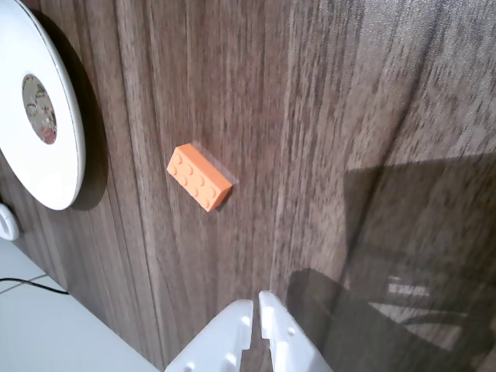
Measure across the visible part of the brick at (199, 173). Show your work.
Actual size ≈ 2.0 cm
Edges: (185, 188), (211, 163)
Size in pixels = sqrt((211 - 185)^2 + (188 - 163)^2) = 36 px
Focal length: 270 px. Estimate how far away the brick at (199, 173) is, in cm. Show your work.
Depth = focal length * actual size / size in pixels = 270 * 2.0 / 36 = 15.0 cm
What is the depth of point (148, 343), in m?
0.279
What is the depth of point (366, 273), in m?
0.114
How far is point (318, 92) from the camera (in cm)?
10.2
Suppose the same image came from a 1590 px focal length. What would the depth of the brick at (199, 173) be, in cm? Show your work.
Depth = focal length * actual size / size in pixels = 1590 * 2.0 / 36 = 88.3 cm
